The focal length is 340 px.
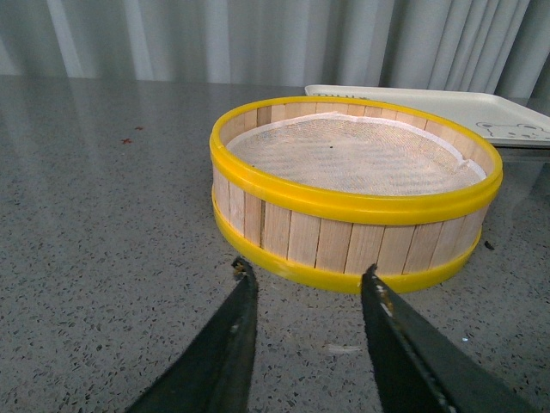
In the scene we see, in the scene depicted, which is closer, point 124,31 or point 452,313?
point 452,313

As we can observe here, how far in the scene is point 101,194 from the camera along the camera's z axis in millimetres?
300

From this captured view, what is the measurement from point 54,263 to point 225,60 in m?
0.577

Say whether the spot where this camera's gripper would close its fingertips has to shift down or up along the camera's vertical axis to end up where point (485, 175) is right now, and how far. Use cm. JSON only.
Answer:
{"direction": "up", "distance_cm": 4.8}

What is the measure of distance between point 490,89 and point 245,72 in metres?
0.530

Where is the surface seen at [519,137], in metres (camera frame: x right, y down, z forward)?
(0.358, -0.109, 0.497)

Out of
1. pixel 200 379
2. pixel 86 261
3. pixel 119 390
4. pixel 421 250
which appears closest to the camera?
pixel 200 379

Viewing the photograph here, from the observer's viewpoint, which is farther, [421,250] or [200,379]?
[421,250]

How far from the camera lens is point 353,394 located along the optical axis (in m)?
0.154

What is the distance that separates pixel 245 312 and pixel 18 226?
0.837 feet

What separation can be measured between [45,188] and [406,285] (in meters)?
0.310

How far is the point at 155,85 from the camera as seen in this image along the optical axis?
695mm

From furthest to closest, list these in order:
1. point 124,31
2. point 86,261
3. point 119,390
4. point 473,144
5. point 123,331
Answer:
point 124,31 > point 473,144 > point 86,261 > point 123,331 > point 119,390

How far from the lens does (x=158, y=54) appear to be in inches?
26.50

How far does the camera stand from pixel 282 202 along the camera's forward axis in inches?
7.62

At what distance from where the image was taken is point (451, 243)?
0.207m

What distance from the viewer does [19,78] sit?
697 mm

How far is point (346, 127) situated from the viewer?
0.366 m

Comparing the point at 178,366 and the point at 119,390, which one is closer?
the point at 178,366

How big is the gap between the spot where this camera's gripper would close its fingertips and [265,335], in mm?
92

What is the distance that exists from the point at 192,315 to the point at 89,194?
6.85 inches

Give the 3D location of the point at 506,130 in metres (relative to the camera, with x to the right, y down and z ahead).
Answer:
(0.359, -0.125, 0.525)

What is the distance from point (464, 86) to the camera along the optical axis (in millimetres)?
728

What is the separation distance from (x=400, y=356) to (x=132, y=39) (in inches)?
29.62

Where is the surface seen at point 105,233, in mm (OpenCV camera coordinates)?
(-125, 16, 251)

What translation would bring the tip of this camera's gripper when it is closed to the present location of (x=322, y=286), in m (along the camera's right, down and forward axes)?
(0.021, 0.025, 0.110)

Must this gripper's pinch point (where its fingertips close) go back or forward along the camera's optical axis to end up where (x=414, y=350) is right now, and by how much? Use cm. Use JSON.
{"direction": "back", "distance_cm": 3.3}
